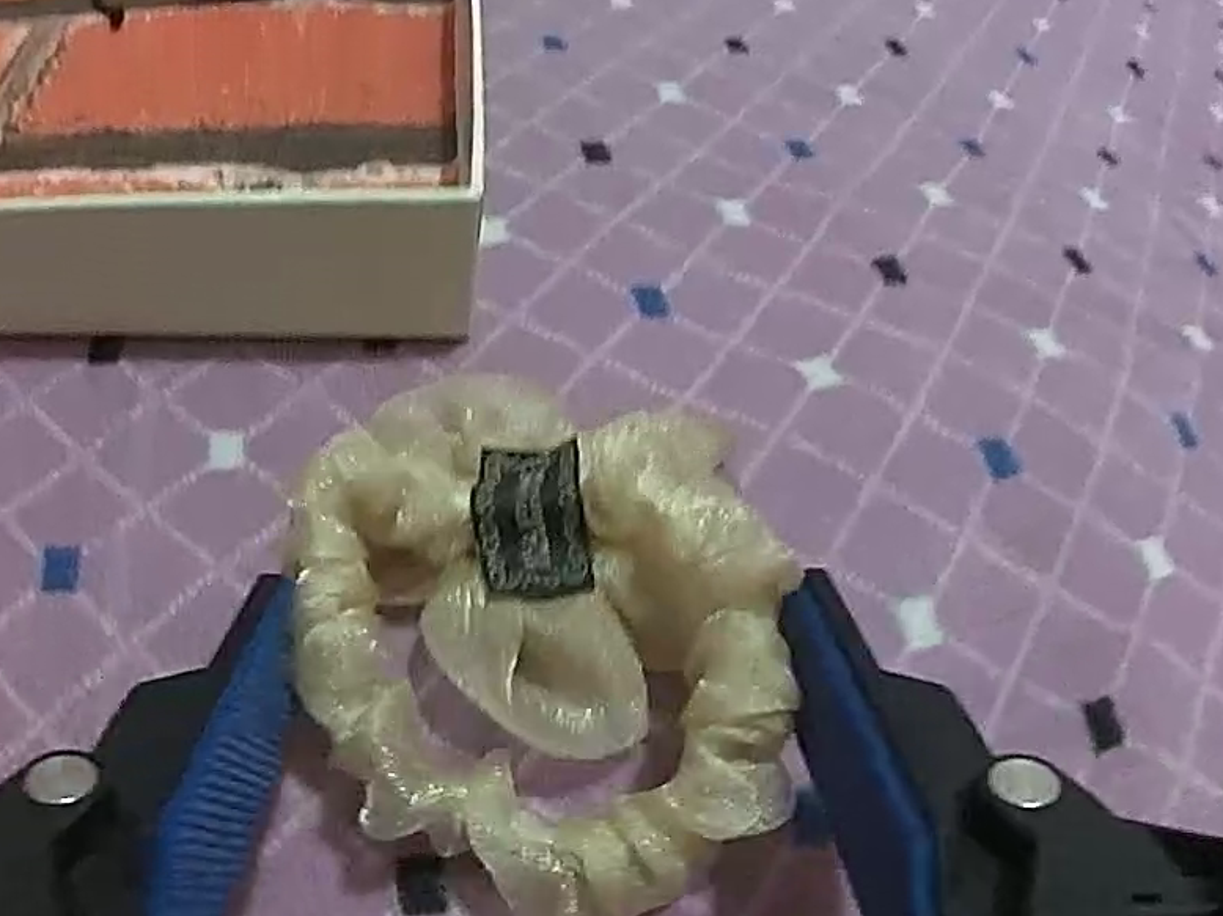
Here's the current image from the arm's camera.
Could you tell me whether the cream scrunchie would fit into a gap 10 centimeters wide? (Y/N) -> Y
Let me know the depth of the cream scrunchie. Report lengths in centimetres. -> 11.5 centimeters
